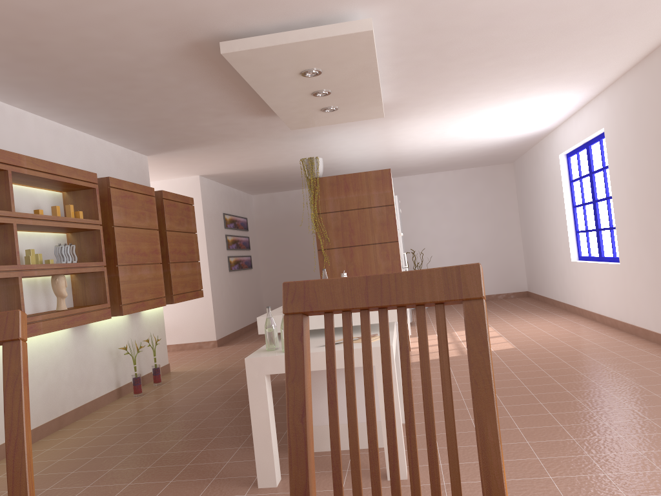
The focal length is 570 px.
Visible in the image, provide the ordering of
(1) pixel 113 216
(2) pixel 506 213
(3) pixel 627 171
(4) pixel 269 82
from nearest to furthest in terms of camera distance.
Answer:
1. (4) pixel 269 82
2. (1) pixel 113 216
3. (3) pixel 627 171
4. (2) pixel 506 213

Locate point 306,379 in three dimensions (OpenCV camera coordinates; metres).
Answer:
(-0.04, 0.22, 0.94)

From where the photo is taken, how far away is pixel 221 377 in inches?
232

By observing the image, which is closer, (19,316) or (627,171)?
(19,316)

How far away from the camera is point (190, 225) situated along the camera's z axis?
6.69 meters

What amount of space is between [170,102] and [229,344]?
4.57m

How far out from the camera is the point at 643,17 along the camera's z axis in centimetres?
391

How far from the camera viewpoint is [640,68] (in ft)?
16.4

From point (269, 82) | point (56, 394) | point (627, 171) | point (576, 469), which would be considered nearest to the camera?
point (576, 469)

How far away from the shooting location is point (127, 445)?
12.5ft

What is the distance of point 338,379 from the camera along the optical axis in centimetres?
327

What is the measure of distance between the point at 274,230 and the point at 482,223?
3.99m

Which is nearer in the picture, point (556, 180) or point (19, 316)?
point (19, 316)

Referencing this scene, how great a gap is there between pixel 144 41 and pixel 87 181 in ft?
5.24

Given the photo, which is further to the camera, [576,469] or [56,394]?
[56,394]

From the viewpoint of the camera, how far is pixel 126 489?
3.01 m

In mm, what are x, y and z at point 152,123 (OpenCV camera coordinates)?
(-1628, -1138, 5241)

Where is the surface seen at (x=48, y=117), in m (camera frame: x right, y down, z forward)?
(-2.31, -1.07, 4.70)

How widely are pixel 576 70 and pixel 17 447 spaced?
5207 mm

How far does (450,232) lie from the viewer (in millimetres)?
10794

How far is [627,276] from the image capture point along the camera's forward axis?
5.80m

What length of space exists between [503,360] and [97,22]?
4.19 m

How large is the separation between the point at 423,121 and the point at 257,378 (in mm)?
4301
